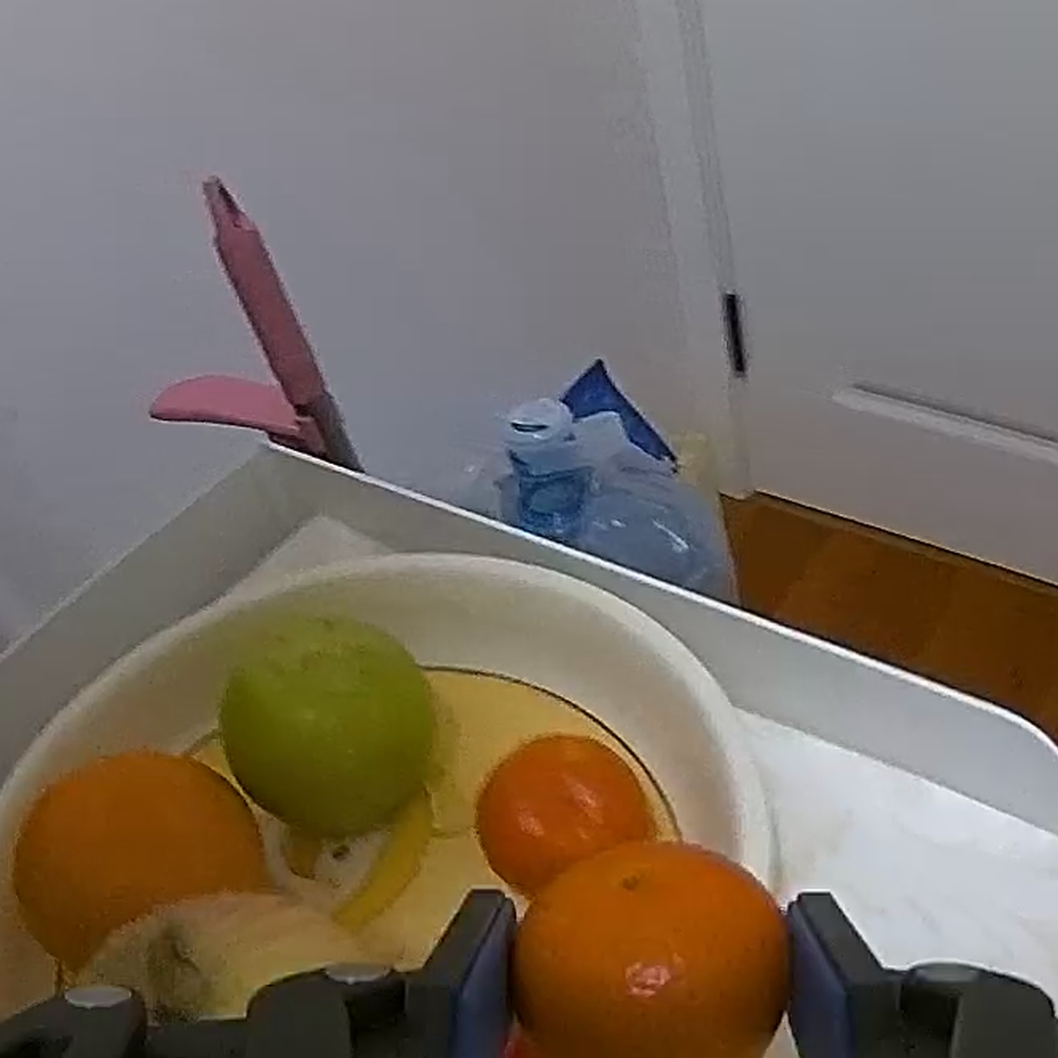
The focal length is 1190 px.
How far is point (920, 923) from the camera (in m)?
0.261
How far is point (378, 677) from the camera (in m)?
0.276
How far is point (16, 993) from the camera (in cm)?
25.5
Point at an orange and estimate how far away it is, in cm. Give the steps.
Pixel: (647, 964)
Edges: (513, 973), (786, 973)
Size in pixels = 786 − 513 = 273 px
Actual size ≈ 2.9 cm
Depth = focal length × actual size ÷ size in pixels = 1190 × 2.9 ÷ 273 = 12.6 cm
